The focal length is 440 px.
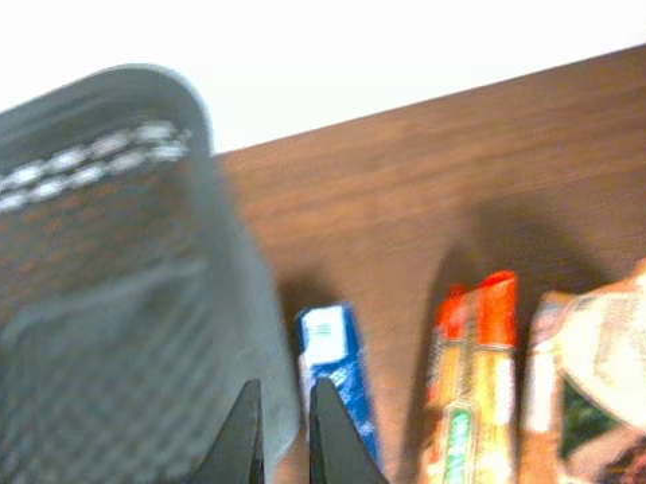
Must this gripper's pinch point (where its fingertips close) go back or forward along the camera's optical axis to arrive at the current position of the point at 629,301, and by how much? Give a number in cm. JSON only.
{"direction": "forward", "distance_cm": 21.7}

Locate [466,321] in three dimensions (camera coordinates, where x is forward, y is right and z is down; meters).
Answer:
(0.410, 0.131, 0.074)

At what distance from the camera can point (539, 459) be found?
35.7cm

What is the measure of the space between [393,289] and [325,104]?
0.779 feet

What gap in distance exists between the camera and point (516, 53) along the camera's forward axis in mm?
507

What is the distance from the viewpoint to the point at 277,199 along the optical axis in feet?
1.770

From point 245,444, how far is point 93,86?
29.1 cm

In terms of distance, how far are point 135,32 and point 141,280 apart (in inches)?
9.43

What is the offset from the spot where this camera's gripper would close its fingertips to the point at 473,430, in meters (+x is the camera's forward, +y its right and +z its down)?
(0.286, 0.134, 0.127)

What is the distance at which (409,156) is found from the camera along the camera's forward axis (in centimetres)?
52.8

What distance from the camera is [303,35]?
1.425 feet

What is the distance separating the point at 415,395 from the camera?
43.8 centimetres

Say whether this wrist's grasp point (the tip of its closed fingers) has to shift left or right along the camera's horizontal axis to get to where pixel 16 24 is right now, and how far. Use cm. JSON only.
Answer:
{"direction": "left", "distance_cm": 25.9}

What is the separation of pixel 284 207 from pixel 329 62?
0.568ft

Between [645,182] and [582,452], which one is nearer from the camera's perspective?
[582,452]

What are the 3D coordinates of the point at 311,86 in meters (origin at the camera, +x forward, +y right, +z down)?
(0.501, -0.014, -0.179)

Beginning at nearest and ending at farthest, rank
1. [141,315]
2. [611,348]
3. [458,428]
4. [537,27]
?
[611,348]
[458,428]
[141,315]
[537,27]

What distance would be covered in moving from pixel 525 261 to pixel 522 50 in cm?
24.1

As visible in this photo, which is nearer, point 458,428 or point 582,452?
point 582,452

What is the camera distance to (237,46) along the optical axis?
431 mm

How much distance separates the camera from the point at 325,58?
46.7 centimetres

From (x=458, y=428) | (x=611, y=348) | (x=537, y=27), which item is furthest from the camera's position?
(x=537, y=27)

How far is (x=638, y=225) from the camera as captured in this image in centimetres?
45.7

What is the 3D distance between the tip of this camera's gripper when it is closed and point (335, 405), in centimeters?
2.0

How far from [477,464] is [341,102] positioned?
405mm

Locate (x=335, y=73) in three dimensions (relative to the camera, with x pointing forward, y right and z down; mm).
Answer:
(488, 14, -189)

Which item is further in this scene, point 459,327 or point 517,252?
point 517,252
